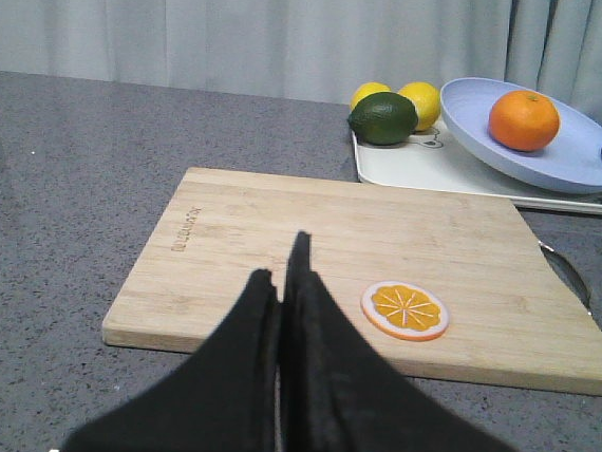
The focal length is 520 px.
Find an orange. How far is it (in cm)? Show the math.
Position in the image: (523, 117)
Edge pixels: (524, 90), (524, 150)
Size in the image = 150 − 90 = 60 px
True size ≈ 7.2 cm
Distance = focal length × true size / size in the image = 520 × 7.2 / 60 = 62.4 cm
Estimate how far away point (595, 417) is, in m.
0.312
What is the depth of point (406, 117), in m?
0.649
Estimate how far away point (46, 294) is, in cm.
37.1
